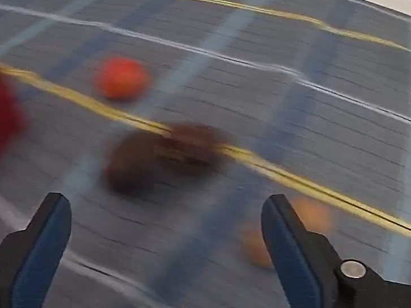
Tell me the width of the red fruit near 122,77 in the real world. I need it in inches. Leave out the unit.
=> 1.6
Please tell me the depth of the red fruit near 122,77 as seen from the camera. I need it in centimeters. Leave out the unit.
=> 26.4
